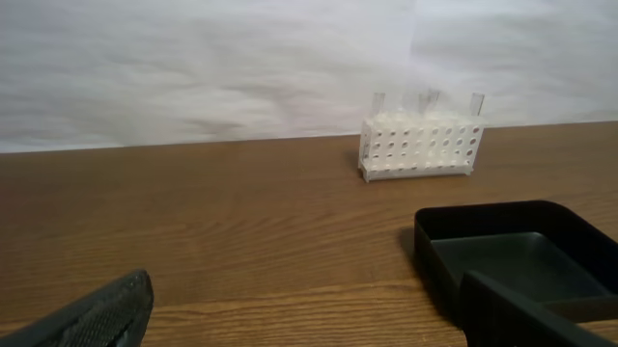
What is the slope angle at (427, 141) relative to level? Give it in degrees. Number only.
90
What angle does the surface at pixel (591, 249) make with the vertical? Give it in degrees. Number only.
6
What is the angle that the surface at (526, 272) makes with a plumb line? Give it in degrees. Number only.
89
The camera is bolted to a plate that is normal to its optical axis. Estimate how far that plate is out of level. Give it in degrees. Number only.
60
